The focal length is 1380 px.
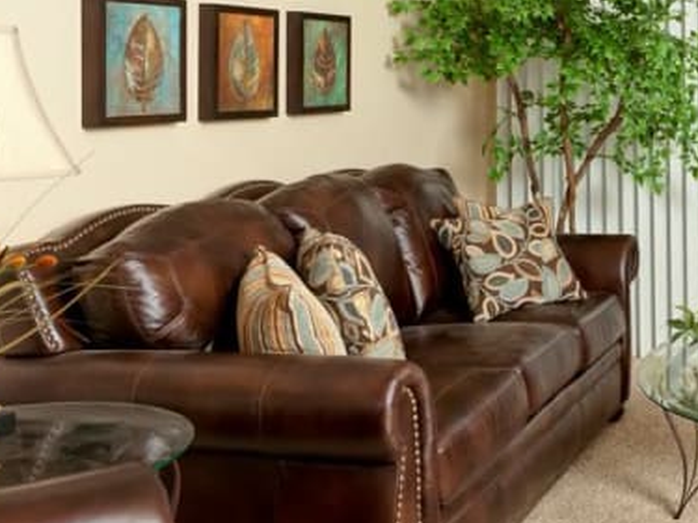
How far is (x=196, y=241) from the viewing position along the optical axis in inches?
133

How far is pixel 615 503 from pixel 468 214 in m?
1.21

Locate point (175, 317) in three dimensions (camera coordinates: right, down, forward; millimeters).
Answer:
(-394, 128, 3156)

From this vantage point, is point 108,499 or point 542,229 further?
point 542,229

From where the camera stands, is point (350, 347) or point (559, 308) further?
point (559, 308)

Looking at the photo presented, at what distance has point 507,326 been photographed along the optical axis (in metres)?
4.22

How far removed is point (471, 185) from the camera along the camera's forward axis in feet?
21.5

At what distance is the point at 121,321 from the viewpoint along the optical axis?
310 centimetres

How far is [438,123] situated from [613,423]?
1707 millimetres

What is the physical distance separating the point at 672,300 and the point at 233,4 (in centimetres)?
298

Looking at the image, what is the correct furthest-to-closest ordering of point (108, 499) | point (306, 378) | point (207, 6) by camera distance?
point (207, 6) > point (306, 378) > point (108, 499)

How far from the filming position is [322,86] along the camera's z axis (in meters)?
4.96

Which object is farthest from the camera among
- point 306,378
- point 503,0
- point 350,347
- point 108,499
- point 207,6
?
point 503,0

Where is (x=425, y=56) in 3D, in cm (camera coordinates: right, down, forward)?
(31, -82, 562)

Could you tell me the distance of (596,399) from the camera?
448 centimetres

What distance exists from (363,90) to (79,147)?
192 cm

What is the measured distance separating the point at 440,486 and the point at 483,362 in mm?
766

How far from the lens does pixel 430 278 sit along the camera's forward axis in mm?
4678

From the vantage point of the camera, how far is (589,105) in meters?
6.09

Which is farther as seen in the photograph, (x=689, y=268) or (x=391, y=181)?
(x=689, y=268)

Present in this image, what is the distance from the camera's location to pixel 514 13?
5.43m

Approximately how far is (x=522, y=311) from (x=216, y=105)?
1.21m

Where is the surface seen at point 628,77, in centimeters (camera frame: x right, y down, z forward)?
(113, -74, 561)
